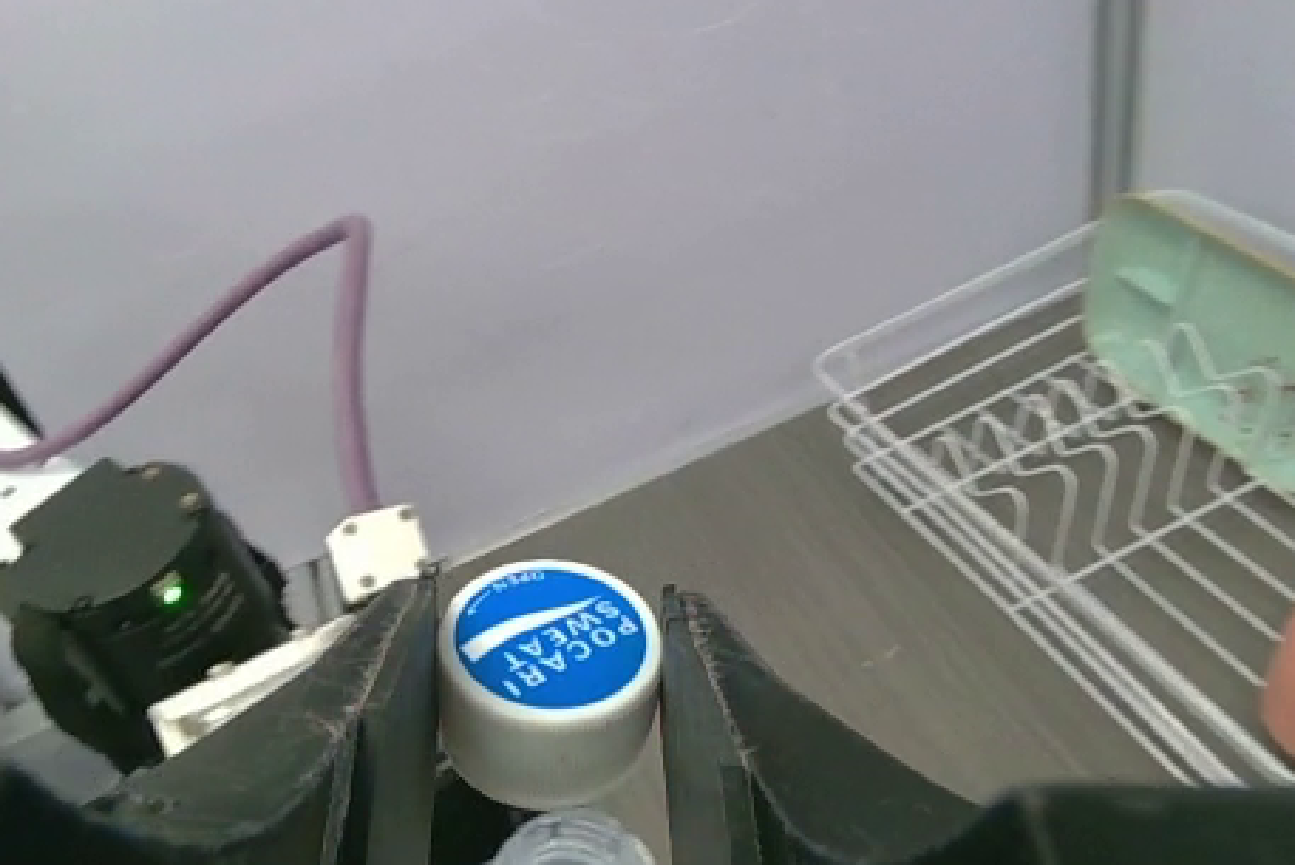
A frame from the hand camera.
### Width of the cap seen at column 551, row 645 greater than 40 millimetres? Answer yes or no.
no

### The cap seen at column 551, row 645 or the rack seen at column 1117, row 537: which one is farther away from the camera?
the rack

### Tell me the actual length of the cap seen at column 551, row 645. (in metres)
0.031 metres

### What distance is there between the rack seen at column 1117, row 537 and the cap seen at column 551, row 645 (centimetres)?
66.8 centimetres

